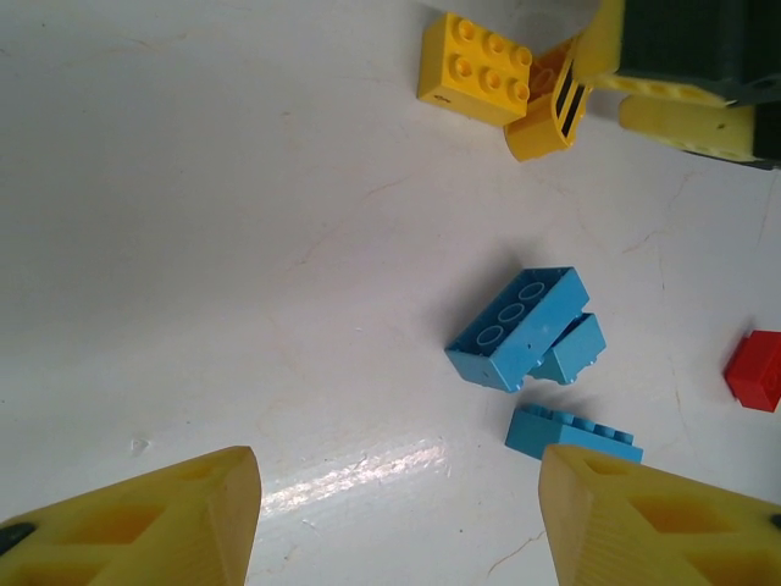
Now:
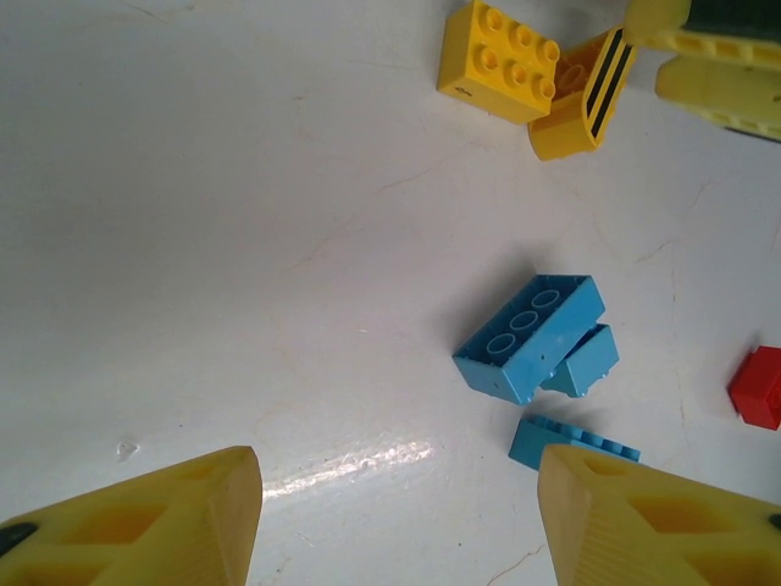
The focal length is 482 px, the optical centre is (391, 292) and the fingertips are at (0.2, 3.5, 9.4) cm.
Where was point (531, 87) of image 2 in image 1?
[506, 91]
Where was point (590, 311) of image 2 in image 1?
[574, 301]
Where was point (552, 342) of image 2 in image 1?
[537, 331]
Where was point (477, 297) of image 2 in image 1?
[466, 292]
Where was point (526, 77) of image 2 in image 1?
[500, 82]
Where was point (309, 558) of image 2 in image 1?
[315, 545]
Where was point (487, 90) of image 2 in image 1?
[464, 96]
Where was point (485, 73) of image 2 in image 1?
[460, 81]
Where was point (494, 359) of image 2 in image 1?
[483, 350]
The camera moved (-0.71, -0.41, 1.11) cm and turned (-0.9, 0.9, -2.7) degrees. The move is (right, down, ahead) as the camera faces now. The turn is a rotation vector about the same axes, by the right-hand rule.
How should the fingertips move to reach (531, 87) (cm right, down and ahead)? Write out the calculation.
Same point in image 1: (506, 91)
Lens distortion: small
Corrected for the turn = (506, 91) rotated by (0.9, -0.9, 2.7) degrees = (508, 88)
Disparity in x = 508 - 531 = -23 px
Pixels from centre = 508 - 391 = 117 px
Depth = (focal length · move right - pixels from centre · move ahead) / disparity = (482 · (-0.71) - 117 · 1.11) / (-23) = (-342.22 - 129.87) / (-23) = -472.09 / (-23) = 20.5 cm
Right of the camera = (x - centre x) · depth / focal length = (531 - 391) · 20.5 / 482 = 6.0 cm
Down from the camera = (y - centre y) · depth / focal length = (87 - 292) · 20.5 / 482 = -8.7 cm
From the fingertips = (right, down, depth) - fingertips = (6.0, -8.7, 20.5) - (0.2, 3.5, 9.4) = (5.8, -12.2, 11.1) cm
If I closed now, would that point be between the fingertips? no
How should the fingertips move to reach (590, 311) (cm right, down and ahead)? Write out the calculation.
Same point in image 1: (574, 301)
Lens distortion: small
Corrected for the turn = (574, 301) rotated by (0.9, -0.9, 2.7) degrees = (565, 302)
Disparity in x = 565 - 590 = -25 px
Pixels from centre = 565 - 391 = 174 px
Depth = (focal length · move right - pixels from centre · move ahead) / disparity = (482 · (-0.71) - 174 · 1.11) / (-25) = (-342.22 - 193.14) / (-25) = -535.36 / (-25) = 21.4 cm
Right of the camera = (x - centre x) · depth / focal length = (590 - 391) · 21.4 / 482 = 8.8 cm
Down from the camera = (y - centre y) · depth / focal length = (311 - 292) · 21.4 / 482 = 0.8 cm
From the fingertips = (right, down, depth) - fingertips = (8.8, 0.8, 21.4) - (0.2, 3.5, 9.4) = (8.6, -2.7, 12.0) cm
If I closed now, would that point be between the fingertips? no
